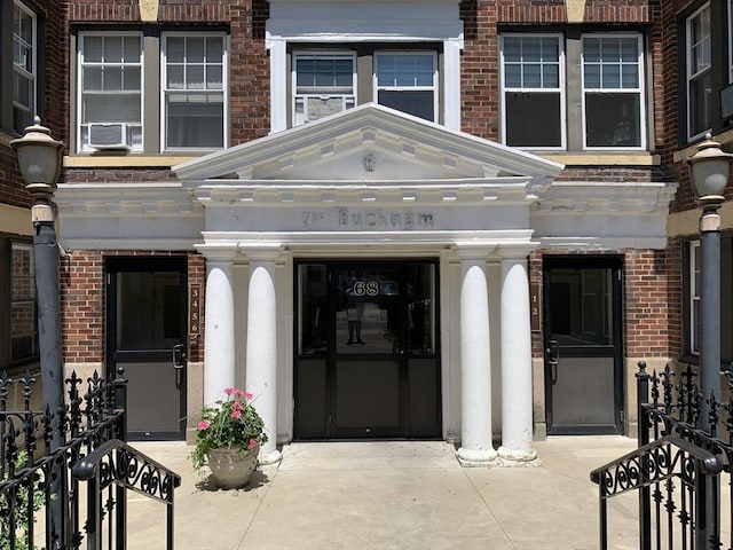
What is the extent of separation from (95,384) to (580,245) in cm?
665

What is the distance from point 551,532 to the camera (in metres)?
5.26

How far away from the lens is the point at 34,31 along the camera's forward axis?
7945 millimetres

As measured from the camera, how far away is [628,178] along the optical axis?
27.2 ft

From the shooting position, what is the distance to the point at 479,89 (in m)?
8.29

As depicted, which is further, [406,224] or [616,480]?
[406,224]

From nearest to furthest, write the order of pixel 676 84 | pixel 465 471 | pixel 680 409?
pixel 680 409 < pixel 465 471 < pixel 676 84

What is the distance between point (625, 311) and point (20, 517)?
7.74m

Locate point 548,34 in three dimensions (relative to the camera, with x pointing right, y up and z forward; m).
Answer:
(2.74, 3.62, 8.52)

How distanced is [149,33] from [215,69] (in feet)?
3.49

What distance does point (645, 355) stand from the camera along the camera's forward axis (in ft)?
27.2

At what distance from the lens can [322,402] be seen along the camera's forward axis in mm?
8219

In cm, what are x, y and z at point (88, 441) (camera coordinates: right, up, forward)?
(-167, -100, 340)

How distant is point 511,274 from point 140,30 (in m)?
6.45

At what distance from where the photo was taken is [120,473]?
3594 millimetres

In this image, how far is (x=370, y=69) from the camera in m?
8.38

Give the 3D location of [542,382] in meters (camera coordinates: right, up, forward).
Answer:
(2.56, -1.56, 8.23)

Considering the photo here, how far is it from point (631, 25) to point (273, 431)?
780 centimetres

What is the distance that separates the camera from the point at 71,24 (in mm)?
8312

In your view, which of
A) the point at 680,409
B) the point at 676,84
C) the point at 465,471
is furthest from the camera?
the point at 676,84

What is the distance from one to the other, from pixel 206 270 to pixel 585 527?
18.3ft

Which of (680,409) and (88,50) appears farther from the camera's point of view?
(88,50)

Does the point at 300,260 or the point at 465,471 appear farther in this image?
the point at 300,260
